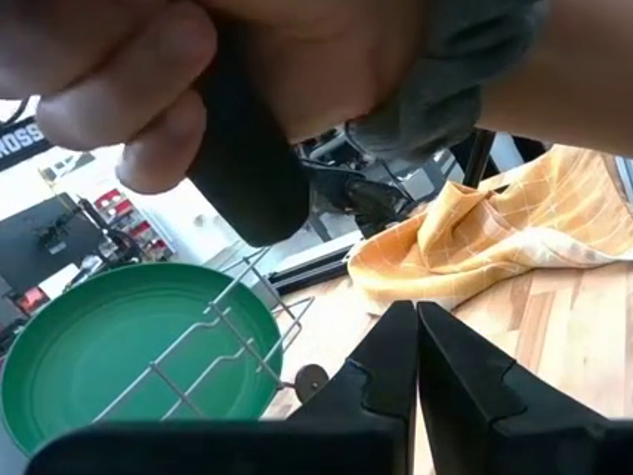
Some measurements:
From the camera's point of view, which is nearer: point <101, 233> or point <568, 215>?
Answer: point <568, 215>
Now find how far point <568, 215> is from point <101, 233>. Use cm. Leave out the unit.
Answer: 322.7
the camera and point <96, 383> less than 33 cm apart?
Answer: no
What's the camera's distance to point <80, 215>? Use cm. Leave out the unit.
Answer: 321.4
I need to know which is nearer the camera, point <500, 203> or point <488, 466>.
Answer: point <488, 466>
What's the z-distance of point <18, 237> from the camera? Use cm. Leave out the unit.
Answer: 297.8
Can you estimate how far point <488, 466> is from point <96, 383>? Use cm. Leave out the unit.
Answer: 49.9
